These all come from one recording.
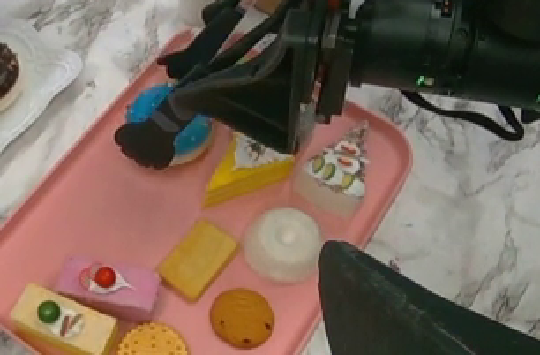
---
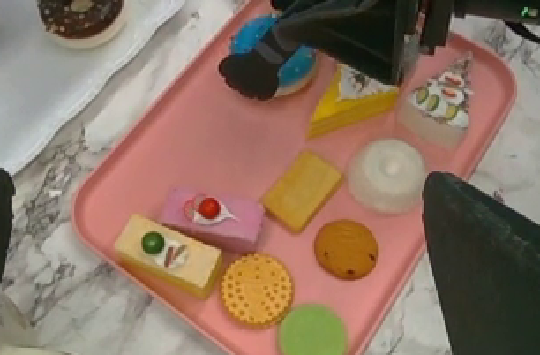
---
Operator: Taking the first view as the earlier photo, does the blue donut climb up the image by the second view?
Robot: Yes.
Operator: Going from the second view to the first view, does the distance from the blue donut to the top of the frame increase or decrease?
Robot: Increase.
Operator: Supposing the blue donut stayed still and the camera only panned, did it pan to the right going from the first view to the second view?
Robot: No.
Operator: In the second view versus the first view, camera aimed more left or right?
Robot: Left.
